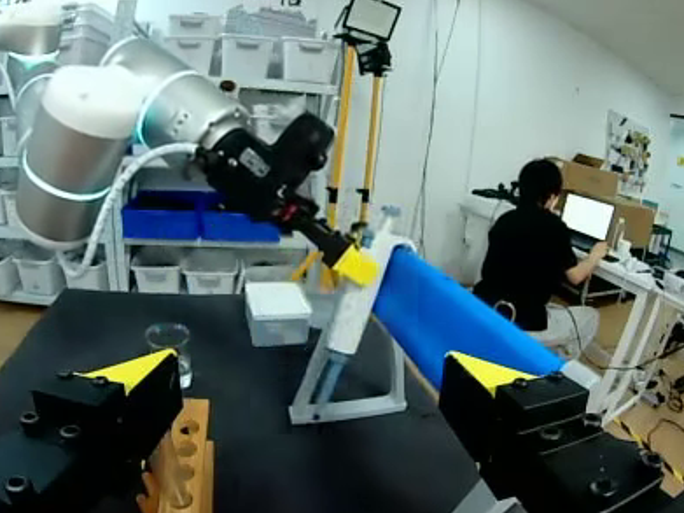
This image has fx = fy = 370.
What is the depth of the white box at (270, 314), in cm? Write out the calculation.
Real size ≈ 10.7 cm
Edge pixels: (247, 314), (310, 314)
Size in the image = 310 - 247 = 63 px
Distance = focal length * real size / size in the image = 370 * 10.7 / 63 = 62.8 cm
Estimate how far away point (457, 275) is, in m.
2.960
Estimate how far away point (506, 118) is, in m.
2.702
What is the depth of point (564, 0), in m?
2.212
